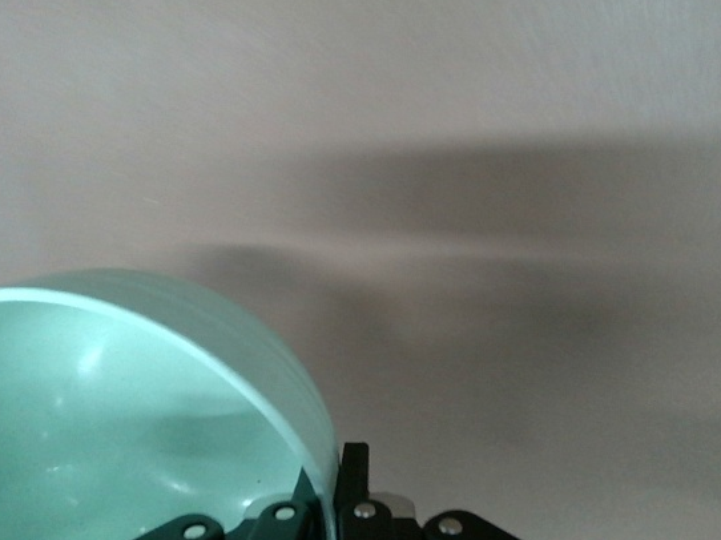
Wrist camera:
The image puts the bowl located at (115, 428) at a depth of 18cm.
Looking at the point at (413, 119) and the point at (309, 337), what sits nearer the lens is the point at (413, 119).
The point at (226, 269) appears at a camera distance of 23cm.
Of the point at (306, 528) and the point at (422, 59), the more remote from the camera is the point at (422, 59).
